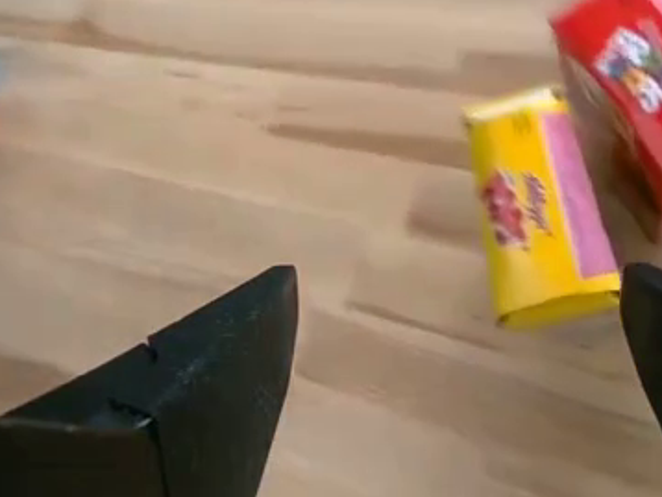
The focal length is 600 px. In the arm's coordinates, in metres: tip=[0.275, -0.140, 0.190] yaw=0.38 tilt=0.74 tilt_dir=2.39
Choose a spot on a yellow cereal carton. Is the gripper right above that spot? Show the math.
Yellow cereal carton: pixel (551, 259)
Going straight down, the gripper lands at: (544, 323)
Gap right in the image: about 0.005 m
Gap up in the image: about 0.018 m
Image right, in the arm's axes = (cos(yaw), sin(yaw)) = (cos(0.38), sin(0.38)) = (0.929, 0.371)
Image up, in the arm's axes = (-sin(yaw), cos(yaw)) = (-0.371, 0.929)
Move = gap right * image right + gap up * image up = 0.005 * (0.929, 0.371) + 0.018 * (-0.371, 0.929) = (-0.002, 0.019) m
Goal = tip + move = (0.275, -0.140) + (-0.002, 0.019) = (0.273, -0.121) m
Distance to move = sqrt((-0.002)^2 + 0.019^2) = 0.019 m
Lined up (within 0.02 m)? 0.019 < 0.02, so yes
